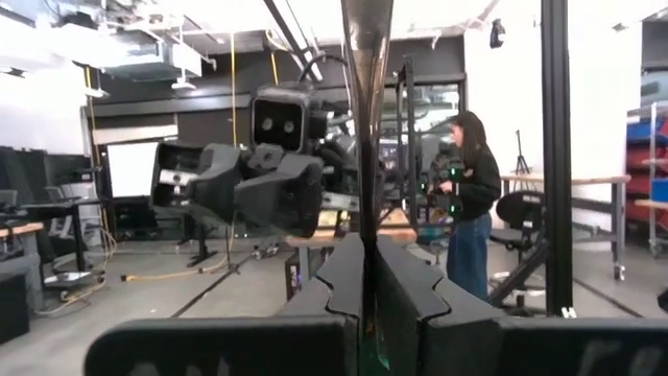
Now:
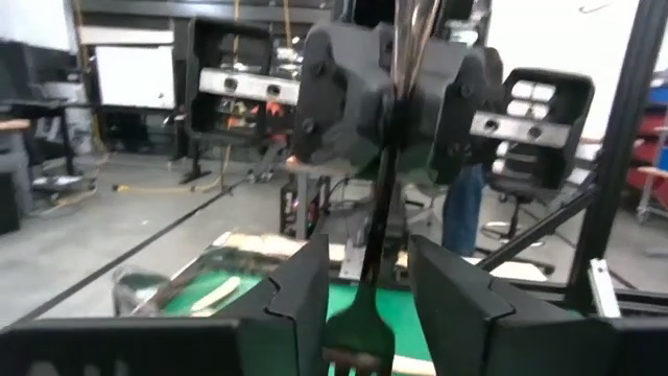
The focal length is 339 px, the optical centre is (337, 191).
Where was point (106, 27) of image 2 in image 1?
[118, 128]
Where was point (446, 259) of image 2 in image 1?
on the gripper
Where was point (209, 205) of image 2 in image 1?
[216, 286]
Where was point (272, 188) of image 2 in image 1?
[278, 262]
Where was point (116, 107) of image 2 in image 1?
[125, 198]
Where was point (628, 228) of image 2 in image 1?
[644, 263]
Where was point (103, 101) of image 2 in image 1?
[113, 195]
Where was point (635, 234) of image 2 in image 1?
[652, 268]
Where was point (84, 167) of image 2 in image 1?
[93, 260]
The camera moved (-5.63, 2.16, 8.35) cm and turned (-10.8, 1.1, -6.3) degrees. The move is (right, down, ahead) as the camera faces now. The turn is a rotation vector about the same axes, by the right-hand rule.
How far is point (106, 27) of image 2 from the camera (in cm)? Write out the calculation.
Same point in image 1: (118, 128)
Lens distortion: small
Without the rotation = (118, 128) rotated by (10.8, -1.1, 6.3) degrees = (107, 31)
Shift in y = 31 - 27 = 4 px, too small to triangulate
Depth ≈ 443.5 cm
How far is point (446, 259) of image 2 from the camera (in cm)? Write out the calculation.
Same point in image 1: it moves with the camera, so can't triangulate
Depth ≈ 8.5 cm
